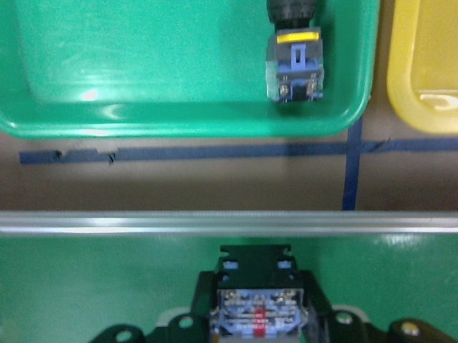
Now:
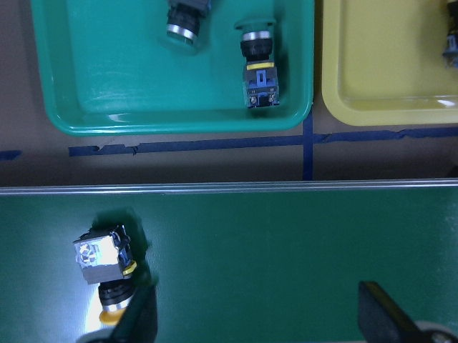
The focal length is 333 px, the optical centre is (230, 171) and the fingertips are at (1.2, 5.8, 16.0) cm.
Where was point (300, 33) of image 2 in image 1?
out of view
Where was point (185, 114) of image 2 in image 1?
[183, 108]
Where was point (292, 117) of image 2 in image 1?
[339, 117]
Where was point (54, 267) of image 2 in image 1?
out of view
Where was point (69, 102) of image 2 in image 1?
[14, 88]
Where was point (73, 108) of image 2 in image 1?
[20, 97]
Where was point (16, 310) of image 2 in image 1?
out of view
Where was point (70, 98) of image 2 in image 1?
[15, 82]
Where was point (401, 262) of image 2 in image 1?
out of view
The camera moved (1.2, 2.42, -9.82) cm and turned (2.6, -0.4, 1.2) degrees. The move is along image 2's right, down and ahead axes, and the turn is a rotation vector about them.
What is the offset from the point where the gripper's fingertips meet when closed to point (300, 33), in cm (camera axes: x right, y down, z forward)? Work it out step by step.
In image 1: out of view, so can't triangulate
Depth by eye ≈ 29.8 cm
Right of the camera = (x − centre x) × depth / focal length = (300 − 230) × 29.8 / 333 = 6.3 cm
Down from the camera = (y − centre y) × depth / focal length = (33 − 171) × 29.8 / 333 = -12.3 cm
Offset = (right, down, depth) − fingertips = (6.3, -12.3, 29.8) − (1.2, 5.8, 16.0) = (5.1, -18.1, 13.8) cm
Is that point where the fingertips would close? no
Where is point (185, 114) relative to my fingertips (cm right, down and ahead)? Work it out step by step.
In image 1: (183, 108)
Lens distortion: small
Without the rotation = (183, 108) rotated by (-2.6, 0.4, -1.2) degrees = (185, 125)
Parallax in y = 125 − 114 = 11 px
Pixels from centre = 125 − 171 = -46 px
Depth = (focal length × move down − pixels from centre × move ahead) / parallax = (333 × 2.42 − (-46) × (-9.82)) / 11 = (805.86 − 451.72) / 11 = 354.14 / 11 = 32.2 cm
Right of the camera = (x − centre x) × depth / focal length = (185 − 230) × 32.2 / 333 = -4.4 cm
Down from the camera = (y − centre y) × depth / focal length = (114 − 171) × 32.2 / 333 = -5.5 cm
Offset = (right, down, depth) − fingertips = (-4.4, -5.5, 32.2) − (1.2, 5.8, 16.0) = (-5.6, -11.3, 16.2) cm
Is that point where the fingertips would close? no
